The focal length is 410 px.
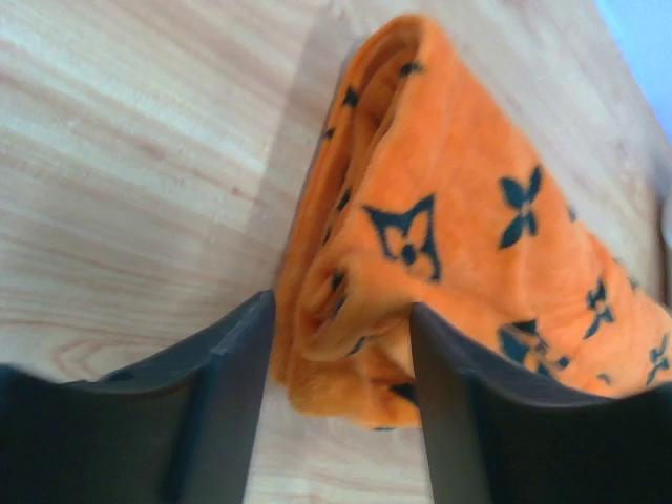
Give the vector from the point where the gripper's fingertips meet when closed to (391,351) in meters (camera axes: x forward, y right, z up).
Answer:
(0.017, 0.020, -0.020)

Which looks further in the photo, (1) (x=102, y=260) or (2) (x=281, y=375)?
(2) (x=281, y=375)

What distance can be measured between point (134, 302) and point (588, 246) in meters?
0.304

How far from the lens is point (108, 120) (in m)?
0.153

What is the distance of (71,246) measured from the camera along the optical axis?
14.2cm

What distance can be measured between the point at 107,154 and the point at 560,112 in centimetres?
42.4

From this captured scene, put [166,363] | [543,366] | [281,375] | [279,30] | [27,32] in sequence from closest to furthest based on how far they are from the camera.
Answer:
[166,363] < [27,32] < [281,375] < [279,30] < [543,366]

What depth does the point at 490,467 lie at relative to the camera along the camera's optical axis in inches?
2.61

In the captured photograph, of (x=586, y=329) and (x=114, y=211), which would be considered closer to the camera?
(x=114, y=211)

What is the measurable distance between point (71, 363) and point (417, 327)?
118 millimetres

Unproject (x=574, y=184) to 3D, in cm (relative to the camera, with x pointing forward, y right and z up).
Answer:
(42.8, 24.5, 7.5)

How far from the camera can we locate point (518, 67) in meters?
0.367

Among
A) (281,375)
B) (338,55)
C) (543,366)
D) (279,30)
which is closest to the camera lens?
(281,375)

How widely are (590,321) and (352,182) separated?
242 mm

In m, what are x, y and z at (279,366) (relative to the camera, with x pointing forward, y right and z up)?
(0.183, -0.028, -0.050)

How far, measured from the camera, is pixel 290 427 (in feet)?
0.628

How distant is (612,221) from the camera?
1.615 ft

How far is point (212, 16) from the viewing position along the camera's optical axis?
7.18 inches

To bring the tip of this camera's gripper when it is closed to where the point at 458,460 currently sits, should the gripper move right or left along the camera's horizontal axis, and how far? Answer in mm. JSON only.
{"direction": "right", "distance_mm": 25}

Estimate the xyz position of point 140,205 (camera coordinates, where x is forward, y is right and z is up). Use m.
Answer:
(0.157, -0.078, 0.019)

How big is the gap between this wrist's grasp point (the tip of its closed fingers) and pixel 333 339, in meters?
0.014

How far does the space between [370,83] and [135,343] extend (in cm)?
16.0

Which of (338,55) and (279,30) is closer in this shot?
(279,30)

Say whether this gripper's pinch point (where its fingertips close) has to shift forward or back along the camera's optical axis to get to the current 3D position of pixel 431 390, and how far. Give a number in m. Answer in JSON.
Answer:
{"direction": "back", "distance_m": 0.039}

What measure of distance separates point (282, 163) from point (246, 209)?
0.032 metres

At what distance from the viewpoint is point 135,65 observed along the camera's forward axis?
0.160 meters

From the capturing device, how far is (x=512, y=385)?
0.074 m
